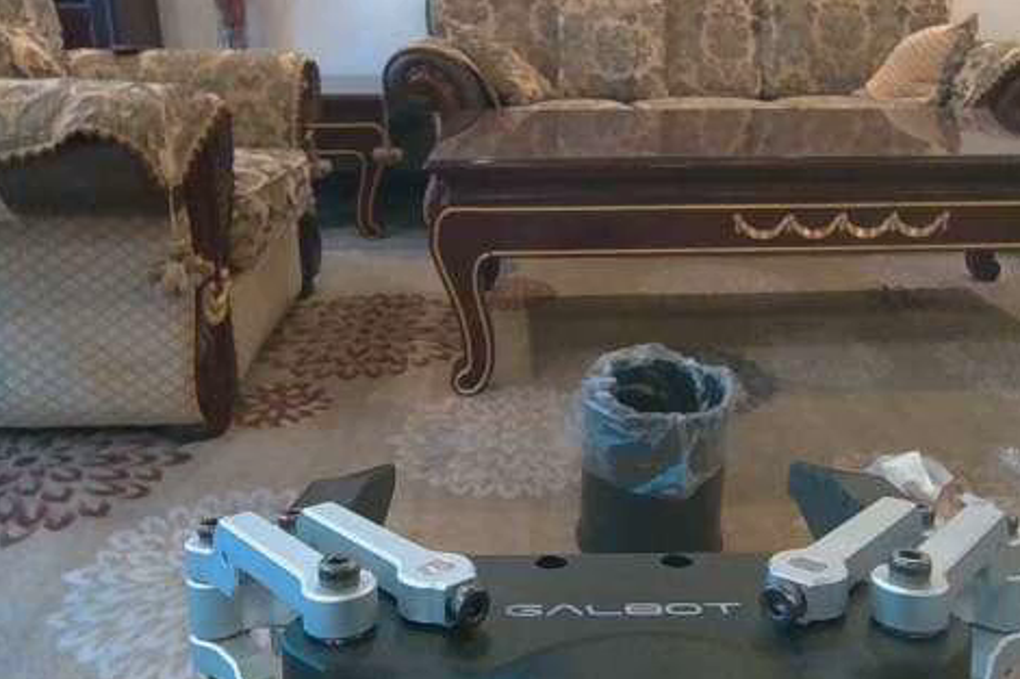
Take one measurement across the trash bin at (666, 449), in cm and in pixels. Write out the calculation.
Actual size ≈ 19.9 cm
Opposite edges: (582, 449), (723, 449)
Size in the image = 723 - 582 = 141 px
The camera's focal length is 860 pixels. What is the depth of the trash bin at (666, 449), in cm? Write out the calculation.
Distance = focal length · actual size / size in the image = 860 · 19.9 / 141 = 121.4 cm
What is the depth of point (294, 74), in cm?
221.4
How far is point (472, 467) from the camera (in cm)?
154.6
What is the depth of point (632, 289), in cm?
250.7
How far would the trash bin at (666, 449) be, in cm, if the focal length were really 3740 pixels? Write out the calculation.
Distance = focal length · actual size / size in the image = 3740 · 19.9 / 141 = 527.8 cm
